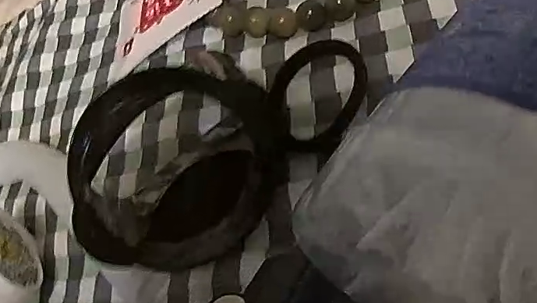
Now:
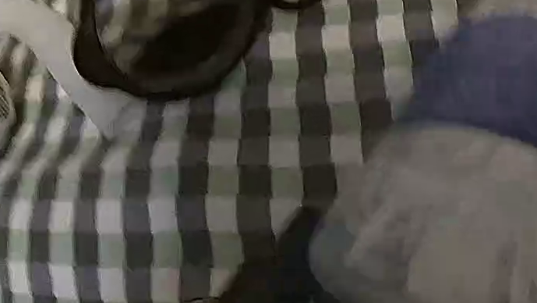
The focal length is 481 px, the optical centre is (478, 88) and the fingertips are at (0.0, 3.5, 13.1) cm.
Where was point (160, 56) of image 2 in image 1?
[174, 218]
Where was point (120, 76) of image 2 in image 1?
[131, 251]
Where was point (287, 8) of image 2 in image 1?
[304, 149]
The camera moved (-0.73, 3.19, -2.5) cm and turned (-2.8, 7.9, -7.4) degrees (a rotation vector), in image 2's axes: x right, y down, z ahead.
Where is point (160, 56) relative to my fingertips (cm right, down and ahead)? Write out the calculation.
Match in image 1: (174, 218)
Lens distortion: too large to triangulate
Depth ~ 12.8 cm
Right of the camera ~ -10.0 cm
Down from the camera ~ -1.0 cm
Offset = (right, down, depth) - fingertips = (-10.0, -1.0, 12.8) - (0.0, 3.5, 13.1) = (-10.0, -4.5, -0.3) cm
Is that point where the fingertips would close? no
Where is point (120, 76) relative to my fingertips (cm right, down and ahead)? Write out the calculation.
Match in image 1: (131, 251)
Lens distortion: too large to triangulate
Depth ~ 11.8 cm
Right of the camera ~ -11.0 cm
Down from the camera ~ -0.4 cm
Offset = (right, down, depth) - fingertips = (-11.0, -0.4, 11.8) - (0.0, 3.5, 13.1) = (-11.0, -3.9, -1.3) cm
Is that point where the fingertips would close? no
